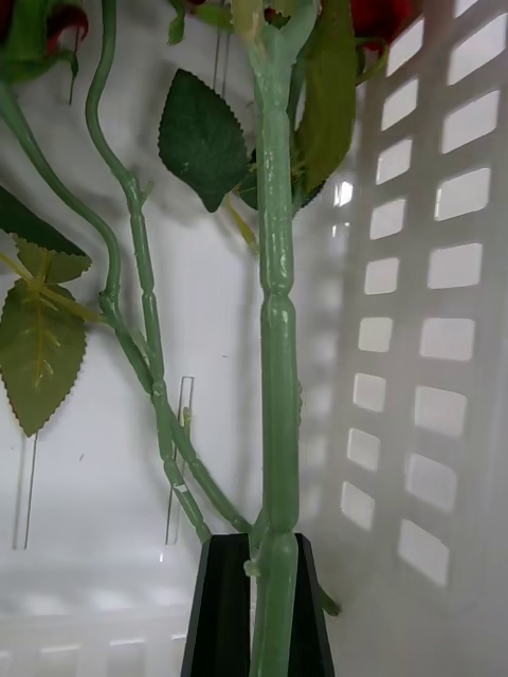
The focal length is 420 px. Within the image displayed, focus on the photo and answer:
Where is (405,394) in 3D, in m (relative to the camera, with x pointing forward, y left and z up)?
(0.157, -0.059, -0.020)

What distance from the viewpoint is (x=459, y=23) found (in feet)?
0.48

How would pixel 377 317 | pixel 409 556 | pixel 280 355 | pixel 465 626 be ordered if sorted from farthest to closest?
1. pixel 377 317
2. pixel 409 556
3. pixel 465 626
4. pixel 280 355

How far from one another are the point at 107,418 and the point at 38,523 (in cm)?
5.0

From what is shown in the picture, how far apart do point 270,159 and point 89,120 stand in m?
0.11

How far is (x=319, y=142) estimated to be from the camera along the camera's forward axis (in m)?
0.15

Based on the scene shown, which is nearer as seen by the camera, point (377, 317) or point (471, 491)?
point (471, 491)

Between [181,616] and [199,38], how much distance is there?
250mm

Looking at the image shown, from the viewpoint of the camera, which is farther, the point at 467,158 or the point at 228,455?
the point at 228,455

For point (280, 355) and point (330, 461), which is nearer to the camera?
point (280, 355)

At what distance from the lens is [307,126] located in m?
0.15

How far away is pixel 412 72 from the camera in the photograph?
16.8cm

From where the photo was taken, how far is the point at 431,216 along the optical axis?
15.3 centimetres

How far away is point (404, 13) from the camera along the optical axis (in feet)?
0.45

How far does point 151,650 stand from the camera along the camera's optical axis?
0.551 ft

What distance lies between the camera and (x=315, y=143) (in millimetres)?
150

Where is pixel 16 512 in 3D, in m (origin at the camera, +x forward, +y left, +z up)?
(0.164, 0.092, -0.069)

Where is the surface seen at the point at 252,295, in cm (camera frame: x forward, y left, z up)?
(18.6, -0.2, 2.0)

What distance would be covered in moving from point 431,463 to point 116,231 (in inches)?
5.82

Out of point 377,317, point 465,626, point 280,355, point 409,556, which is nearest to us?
point 280,355

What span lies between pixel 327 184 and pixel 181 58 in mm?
83

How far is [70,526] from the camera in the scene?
6.68 inches

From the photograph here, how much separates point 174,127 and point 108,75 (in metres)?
0.04
